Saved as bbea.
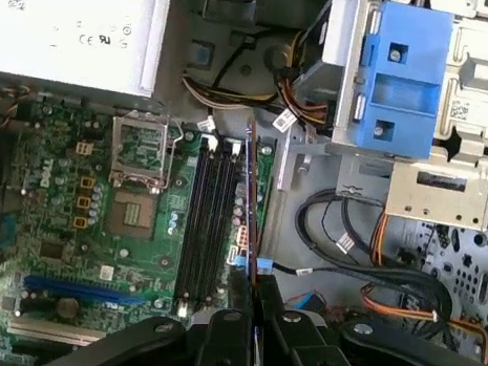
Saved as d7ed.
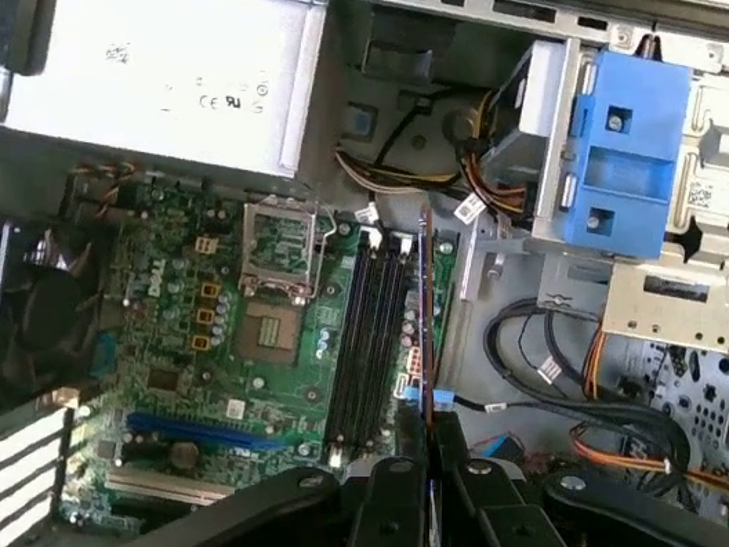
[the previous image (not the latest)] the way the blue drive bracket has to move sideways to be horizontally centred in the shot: left.
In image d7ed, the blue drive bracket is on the right.
